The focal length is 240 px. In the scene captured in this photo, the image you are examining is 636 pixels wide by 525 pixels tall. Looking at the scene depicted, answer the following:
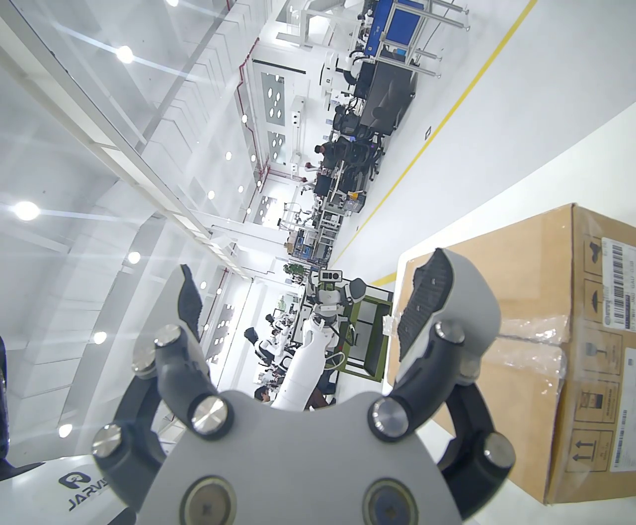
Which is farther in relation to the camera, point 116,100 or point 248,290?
point 248,290

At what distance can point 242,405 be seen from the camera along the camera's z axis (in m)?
0.061

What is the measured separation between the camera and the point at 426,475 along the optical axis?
4.7 cm

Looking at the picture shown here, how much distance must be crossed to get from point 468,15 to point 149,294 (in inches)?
264.79

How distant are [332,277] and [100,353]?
544.8 centimetres

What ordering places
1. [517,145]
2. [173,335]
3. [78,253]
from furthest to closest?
[78,253] → [517,145] → [173,335]

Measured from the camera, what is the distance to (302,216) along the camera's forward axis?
6.835 m

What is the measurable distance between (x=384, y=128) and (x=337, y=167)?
1.295 metres

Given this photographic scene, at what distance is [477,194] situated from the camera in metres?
1.642

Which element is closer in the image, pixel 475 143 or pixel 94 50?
pixel 475 143

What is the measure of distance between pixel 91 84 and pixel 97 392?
5.031 meters

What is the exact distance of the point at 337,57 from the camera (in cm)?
442.6

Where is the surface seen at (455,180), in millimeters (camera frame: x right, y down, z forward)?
(1256, -633, 1972)

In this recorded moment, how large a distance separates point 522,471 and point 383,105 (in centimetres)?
472.5

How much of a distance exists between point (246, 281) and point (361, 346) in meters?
5.701

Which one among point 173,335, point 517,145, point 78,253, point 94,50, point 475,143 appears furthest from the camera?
point 78,253

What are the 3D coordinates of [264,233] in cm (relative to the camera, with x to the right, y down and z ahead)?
(-125.8, -54.2, 655.6)

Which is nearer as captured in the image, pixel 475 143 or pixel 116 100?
pixel 475 143

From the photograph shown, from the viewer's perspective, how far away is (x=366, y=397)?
6.2cm

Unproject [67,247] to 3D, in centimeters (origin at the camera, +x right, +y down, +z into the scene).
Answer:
(-356.7, -8.8, 328.9)

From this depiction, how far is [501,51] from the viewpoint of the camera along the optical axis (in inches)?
67.52

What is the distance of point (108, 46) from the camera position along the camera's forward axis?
111.68 inches

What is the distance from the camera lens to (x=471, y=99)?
6.610ft
